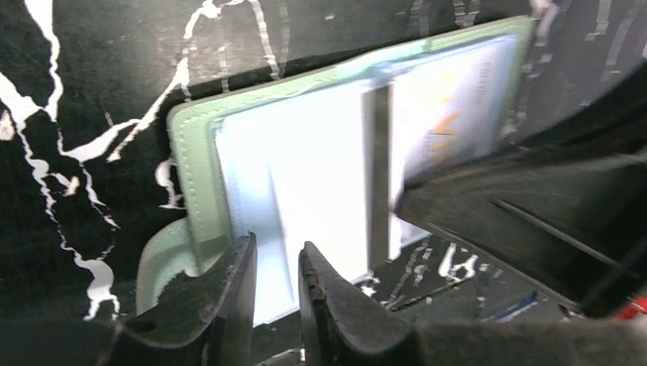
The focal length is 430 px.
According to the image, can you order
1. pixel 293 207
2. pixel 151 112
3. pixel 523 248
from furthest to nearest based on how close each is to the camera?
1. pixel 523 248
2. pixel 293 207
3. pixel 151 112

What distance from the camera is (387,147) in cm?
16.8

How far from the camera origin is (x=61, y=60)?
0.334 ft

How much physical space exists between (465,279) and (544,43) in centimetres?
15.5

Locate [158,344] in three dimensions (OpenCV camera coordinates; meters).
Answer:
(-0.017, 0.017, 0.043)

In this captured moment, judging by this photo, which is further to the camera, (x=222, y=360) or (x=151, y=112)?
(x=151, y=112)

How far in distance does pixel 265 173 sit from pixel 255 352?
104 mm

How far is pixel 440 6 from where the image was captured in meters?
0.17

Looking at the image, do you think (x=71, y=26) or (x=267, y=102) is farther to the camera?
(x=267, y=102)

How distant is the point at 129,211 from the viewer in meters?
0.13

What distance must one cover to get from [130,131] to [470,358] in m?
0.11

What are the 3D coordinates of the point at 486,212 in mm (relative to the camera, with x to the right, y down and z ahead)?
(64, 12, 175)

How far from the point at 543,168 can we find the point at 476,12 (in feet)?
0.22

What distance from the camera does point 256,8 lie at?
12.5cm

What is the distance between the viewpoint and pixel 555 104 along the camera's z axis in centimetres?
25.1

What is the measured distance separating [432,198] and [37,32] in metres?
0.14

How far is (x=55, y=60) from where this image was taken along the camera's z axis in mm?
101

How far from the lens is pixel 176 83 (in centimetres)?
12.2

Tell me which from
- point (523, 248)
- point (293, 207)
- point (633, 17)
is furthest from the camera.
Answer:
point (633, 17)

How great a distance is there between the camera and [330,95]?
14.6cm

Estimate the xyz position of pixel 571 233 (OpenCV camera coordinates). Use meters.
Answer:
(0.094, 0.019, 0.172)

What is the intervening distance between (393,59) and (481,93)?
0.05 metres

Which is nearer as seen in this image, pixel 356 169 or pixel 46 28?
pixel 46 28
